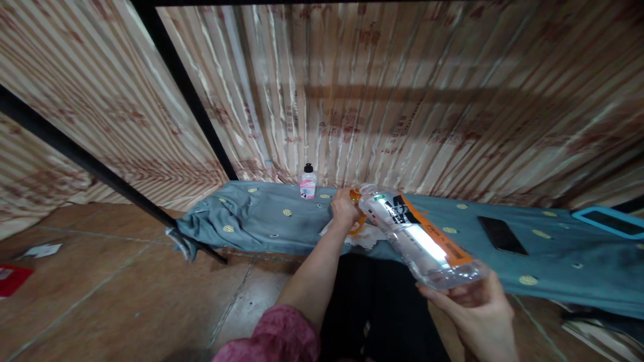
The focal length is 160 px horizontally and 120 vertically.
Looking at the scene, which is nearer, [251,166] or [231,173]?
[231,173]

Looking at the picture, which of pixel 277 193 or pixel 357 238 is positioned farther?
pixel 277 193

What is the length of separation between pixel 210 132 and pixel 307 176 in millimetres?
391

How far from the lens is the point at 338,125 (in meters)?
0.831

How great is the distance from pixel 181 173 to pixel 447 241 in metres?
1.805

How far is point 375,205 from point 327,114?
0.743m

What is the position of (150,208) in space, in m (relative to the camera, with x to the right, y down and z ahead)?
(-0.441, 0.084, 0.428)

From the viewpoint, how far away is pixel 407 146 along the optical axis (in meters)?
0.905

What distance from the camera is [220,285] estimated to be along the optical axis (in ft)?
2.383

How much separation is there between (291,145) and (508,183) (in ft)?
4.462

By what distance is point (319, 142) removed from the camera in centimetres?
94.3

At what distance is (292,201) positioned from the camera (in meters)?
0.629

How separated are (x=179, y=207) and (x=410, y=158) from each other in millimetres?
1639

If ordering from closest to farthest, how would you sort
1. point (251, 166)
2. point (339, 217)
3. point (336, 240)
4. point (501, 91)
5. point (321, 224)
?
point (336, 240) → point (339, 217) → point (321, 224) → point (501, 91) → point (251, 166)

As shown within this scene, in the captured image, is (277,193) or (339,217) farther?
(277,193)

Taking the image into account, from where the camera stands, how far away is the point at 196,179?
4.738 feet

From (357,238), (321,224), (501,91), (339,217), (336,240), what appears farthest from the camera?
(501,91)

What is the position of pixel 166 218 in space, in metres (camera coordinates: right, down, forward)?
(-0.443, 0.130, 0.475)

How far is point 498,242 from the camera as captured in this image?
847 millimetres

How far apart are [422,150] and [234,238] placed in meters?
1.047

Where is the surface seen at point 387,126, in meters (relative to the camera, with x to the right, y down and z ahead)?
(0.353, -0.387, 0.805)

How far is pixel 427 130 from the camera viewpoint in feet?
2.719

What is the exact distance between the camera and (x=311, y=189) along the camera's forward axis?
59.0cm
